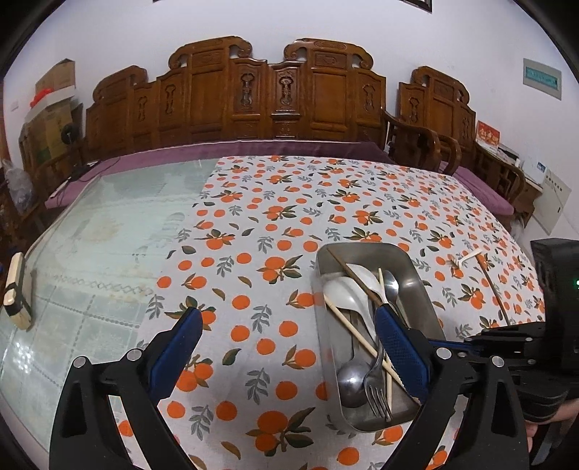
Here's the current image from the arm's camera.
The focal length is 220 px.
From the camera's viewpoint, the farther of the spot at pixel (432,168) and the steel tray at (417,295) is the spot at pixel (432,168).
The small white plastic fork at (466,257) is at a depth of 0.325m.
distance from the small white plastic fork at (466,257) to the steel tray at (417,295) is roughly 0.214m
Seen from the camera, the spot at pixel (380,216) lies at a depth of 0.411m.
The spot at pixel (356,166) lies at a distance from the spot at pixel (332,153) of about 0.435m.
Relative to the camera, the spot at pixel (356,166) sits at a depth of 0.601m.
Straight-line distance, the spot at pixel (380,216) to the spot at pixel (441,188): 0.346m.
Of the pair the spot at pixel (260,231) and the spot at pixel (332,153), the one farther out is the spot at pixel (332,153).
